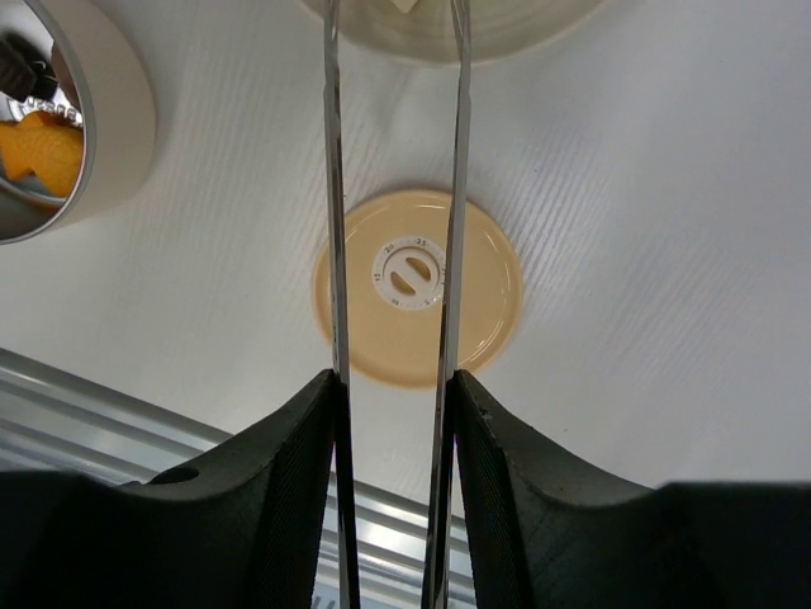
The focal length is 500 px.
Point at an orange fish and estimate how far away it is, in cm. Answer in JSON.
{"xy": [41, 145], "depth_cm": 23.8}
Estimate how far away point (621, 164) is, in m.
0.253
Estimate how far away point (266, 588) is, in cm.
7.0
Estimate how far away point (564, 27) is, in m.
0.214
